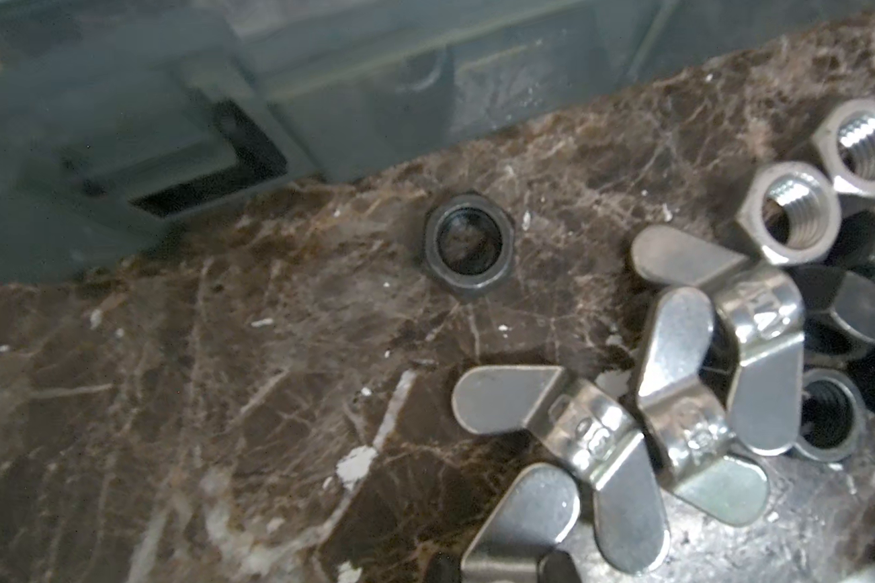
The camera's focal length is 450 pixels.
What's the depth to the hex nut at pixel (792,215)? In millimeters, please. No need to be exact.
116
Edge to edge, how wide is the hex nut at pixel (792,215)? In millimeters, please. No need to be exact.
23
